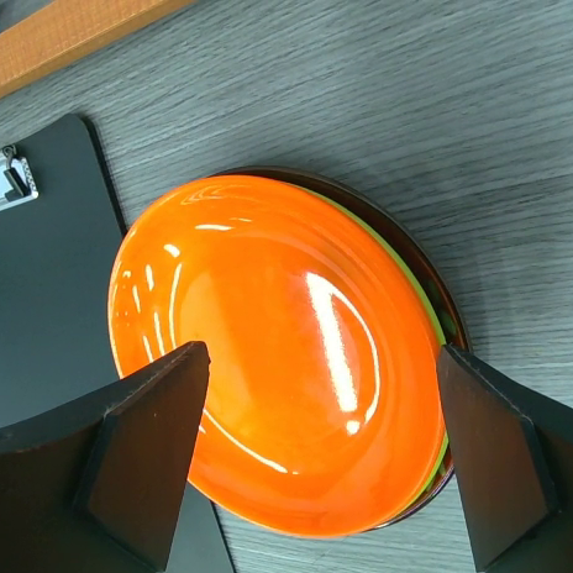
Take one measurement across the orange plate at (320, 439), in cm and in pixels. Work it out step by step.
Physical size ≈ 14.5 cm
Edge pixels: (175, 190), (390, 519)
Size in pixels = √((390 - 175)² + (519 - 190)²) = 393 px
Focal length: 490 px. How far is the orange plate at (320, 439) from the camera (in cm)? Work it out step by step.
Distance from the camera = focal length × physical size / size in pixels = 490 × 14.5 / 393 = 18.1 cm
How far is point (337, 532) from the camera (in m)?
0.191
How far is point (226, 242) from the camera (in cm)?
18.1
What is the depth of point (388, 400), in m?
0.169
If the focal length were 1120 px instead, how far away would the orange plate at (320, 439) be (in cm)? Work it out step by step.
Distance from the camera = focal length × physical size / size in pixels = 1120 × 14.5 / 393 = 41.3 cm
